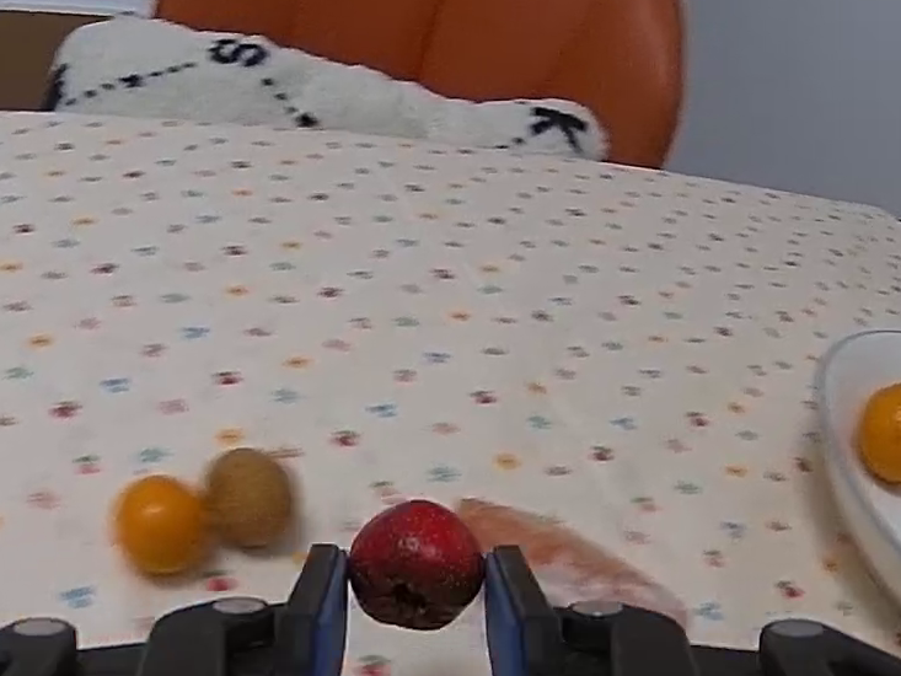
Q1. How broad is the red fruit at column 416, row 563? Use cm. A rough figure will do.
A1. 2 centimetres

